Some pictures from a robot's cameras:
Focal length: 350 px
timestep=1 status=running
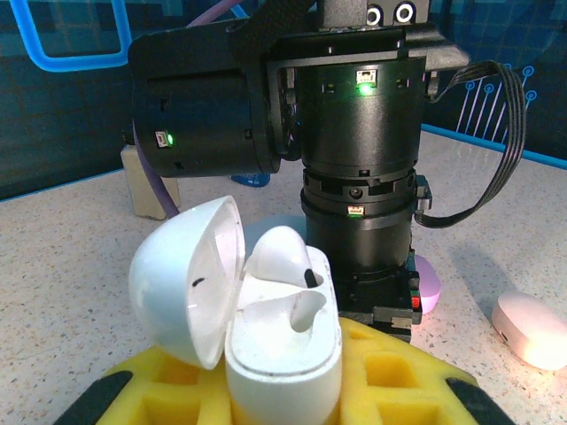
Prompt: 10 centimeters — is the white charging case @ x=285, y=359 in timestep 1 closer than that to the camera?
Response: yes

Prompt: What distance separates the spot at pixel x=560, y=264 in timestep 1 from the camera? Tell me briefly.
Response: Roughly 34.6 centimeters from the viewpoint.

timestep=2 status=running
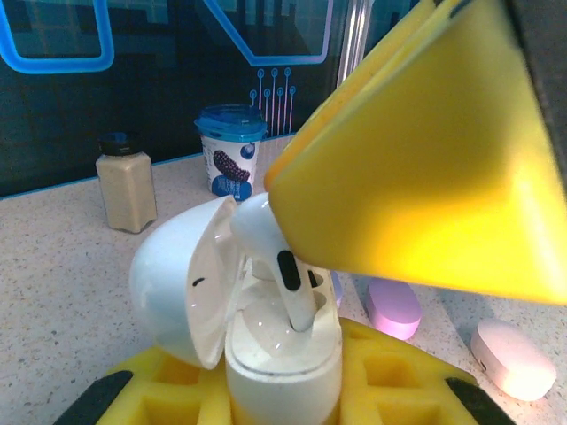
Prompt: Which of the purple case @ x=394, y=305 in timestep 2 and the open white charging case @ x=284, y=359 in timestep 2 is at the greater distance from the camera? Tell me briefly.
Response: It would be the purple case.

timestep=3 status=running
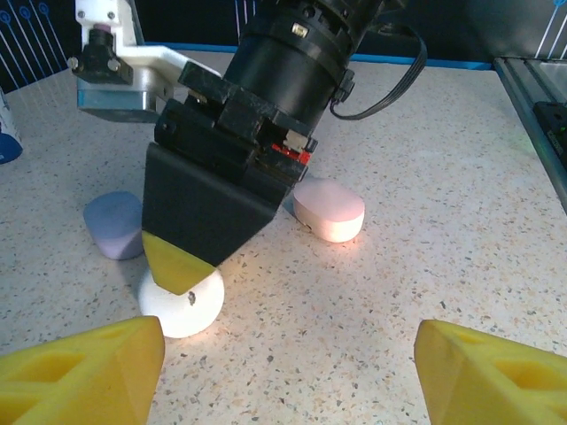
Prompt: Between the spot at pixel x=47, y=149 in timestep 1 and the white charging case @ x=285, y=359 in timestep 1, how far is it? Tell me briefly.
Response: That's roughly 55.8 centimeters.

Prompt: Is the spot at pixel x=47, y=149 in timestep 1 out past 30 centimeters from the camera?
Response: yes

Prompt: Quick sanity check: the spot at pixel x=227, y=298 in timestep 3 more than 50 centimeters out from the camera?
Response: no

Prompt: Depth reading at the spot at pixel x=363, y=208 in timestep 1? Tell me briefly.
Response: The spot at pixel x=363, y=208 in timestep 1 sits about 15.6 centimeters away.

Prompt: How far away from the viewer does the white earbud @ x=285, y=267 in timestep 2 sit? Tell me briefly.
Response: The camera is 6.1 centimeters from the white earbud @ x=285, y=267 in timestep 2.

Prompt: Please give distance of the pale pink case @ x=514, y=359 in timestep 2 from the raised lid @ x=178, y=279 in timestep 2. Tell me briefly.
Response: approx 27.7 centimeters

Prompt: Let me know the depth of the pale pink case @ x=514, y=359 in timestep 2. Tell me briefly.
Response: It's 24.5 centimeters away.

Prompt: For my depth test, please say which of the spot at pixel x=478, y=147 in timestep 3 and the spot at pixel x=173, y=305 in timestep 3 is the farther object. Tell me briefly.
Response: That would be the spot at pixel x=478, y=147 in timestep 3.

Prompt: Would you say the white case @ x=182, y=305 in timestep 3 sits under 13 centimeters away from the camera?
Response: no

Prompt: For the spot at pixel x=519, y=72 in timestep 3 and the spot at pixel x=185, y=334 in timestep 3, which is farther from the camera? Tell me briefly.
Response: My answer is the spot at pixel x=519, y=72 in timestep 3.

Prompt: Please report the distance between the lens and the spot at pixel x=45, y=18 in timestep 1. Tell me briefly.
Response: 43.0 centimeters or so.

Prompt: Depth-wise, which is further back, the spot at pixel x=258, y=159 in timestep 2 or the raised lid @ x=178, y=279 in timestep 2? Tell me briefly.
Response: I think the spot at pixel x=258, y=159 in timestep 2.

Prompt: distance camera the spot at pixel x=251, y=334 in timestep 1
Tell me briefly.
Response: 6.1 centimeters from the camera.

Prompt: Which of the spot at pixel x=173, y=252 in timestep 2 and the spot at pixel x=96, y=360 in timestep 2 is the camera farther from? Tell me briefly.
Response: Farther: the spot at pixel x=96, y=360 in timestep 2

